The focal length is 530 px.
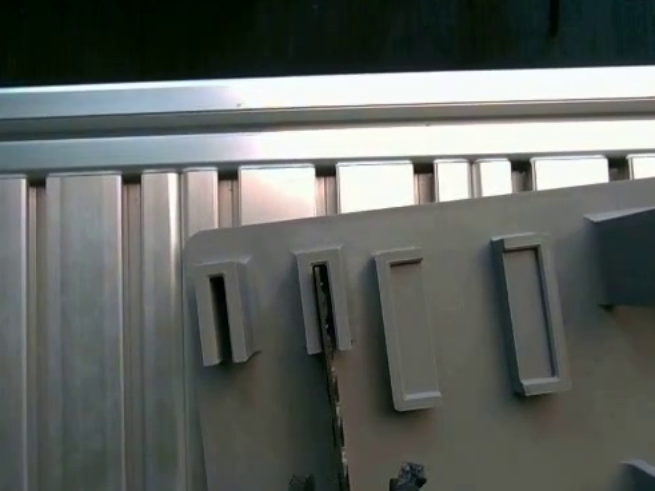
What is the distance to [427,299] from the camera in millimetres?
207

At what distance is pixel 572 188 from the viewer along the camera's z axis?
0.214 m

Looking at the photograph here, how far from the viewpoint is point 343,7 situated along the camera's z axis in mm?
1071

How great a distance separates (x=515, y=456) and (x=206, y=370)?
12.5cm

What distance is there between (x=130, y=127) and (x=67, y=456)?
0.440 ft

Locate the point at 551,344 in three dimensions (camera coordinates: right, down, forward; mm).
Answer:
(83, 37, 197)

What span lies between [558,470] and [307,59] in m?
0.976

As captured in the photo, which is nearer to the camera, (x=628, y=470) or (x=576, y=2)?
(x=628, y=470)

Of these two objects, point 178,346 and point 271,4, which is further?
point 271,4

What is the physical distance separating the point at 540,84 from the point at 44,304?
0.719 ft

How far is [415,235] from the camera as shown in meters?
0.208

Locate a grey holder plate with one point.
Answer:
(466, 464)

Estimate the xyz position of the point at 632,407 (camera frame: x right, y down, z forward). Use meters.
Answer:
(0.119, 0.063, 0.209)

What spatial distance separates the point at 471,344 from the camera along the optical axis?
207 mm

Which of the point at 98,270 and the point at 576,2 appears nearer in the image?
the point at 98,270

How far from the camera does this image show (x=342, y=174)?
21.4 centimetres

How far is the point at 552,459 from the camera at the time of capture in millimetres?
206

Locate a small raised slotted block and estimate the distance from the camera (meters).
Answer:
(319,302), 0.181 meters

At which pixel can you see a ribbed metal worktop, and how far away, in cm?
[40, 371], 20.3 cm

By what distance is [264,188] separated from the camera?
0.212 metres
